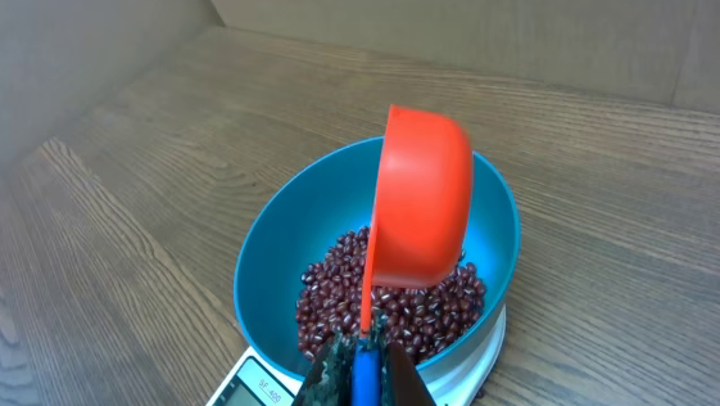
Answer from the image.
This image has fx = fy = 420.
The real-world distance between point 96,266 and point 487,32 is approximately 50.4 centimetres.
The depth of point 191,317 is 38.2 centimetres.
The z-distance from the camera to point 96,266 is 48.3 centimetres.
How much farther point 575,275 is than point 644,401 from the camera: 6.1 centimetres.
